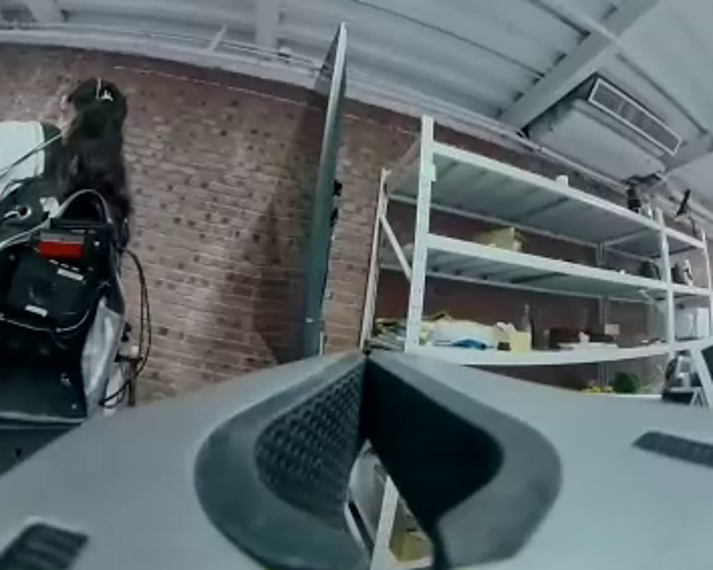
How far into the scene is the brick wall at <208, 218>, counting from the camera?
5.0 feet
